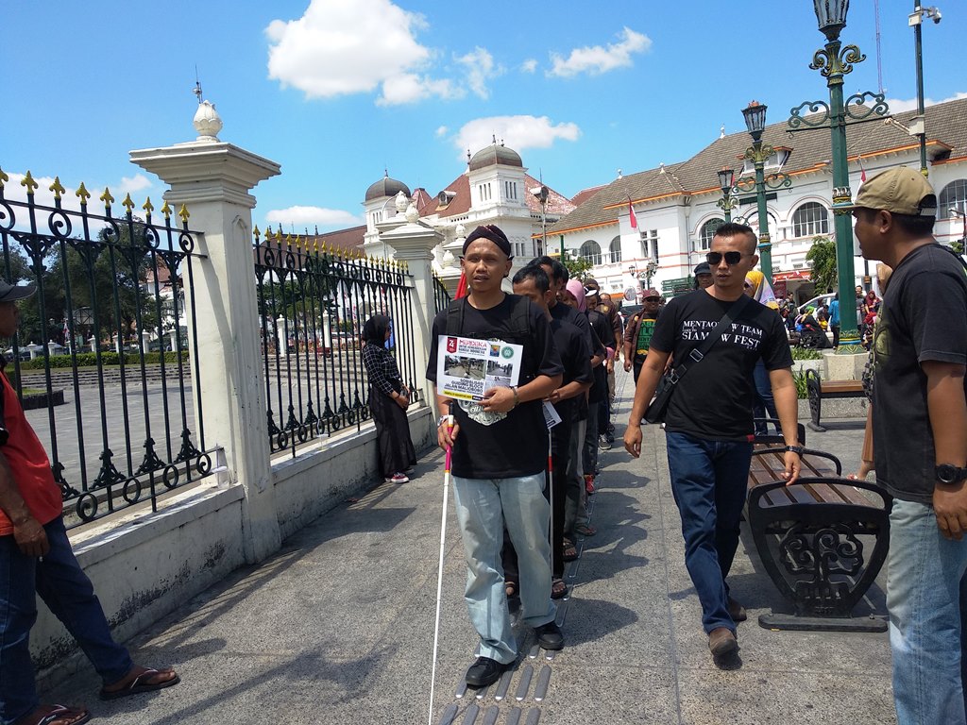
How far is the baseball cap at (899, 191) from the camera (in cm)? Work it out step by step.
Edge pixels: (857, 191), (936, 201)
Actual size ≈ 21.9 cm
Apparent size = √((936 − 857)² + (201 − 191)²) = 80 px
Focal length ≈ 730 px
Depth = focal length × actual size ÷ apparent size = 730 × 21.9 ÷ 80 = 199.8 cm
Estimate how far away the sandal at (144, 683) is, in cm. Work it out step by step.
Edge pixels: (99, 692), (178, 675)
Actual size ≈ 32.8 cm
Apparent size = √((178 − 99)² + (692 − 675)²) = 81 px
Depth = focal length × actual size ÷ apparent size = 730 × 32.8 ÷ 81 = 295.6 cm
